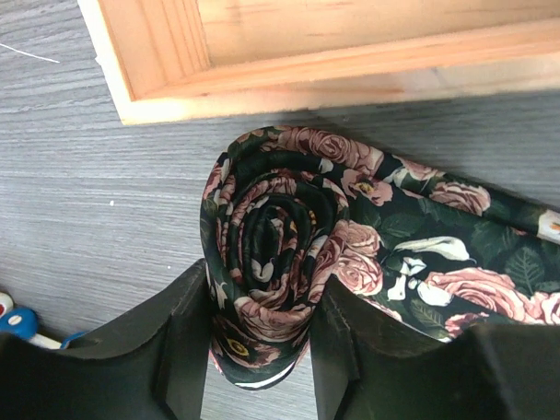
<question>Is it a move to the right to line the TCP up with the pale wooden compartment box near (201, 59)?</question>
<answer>No</answer>
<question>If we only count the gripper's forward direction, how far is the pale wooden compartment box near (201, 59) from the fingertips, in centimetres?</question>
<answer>~5.1 cm</answer>
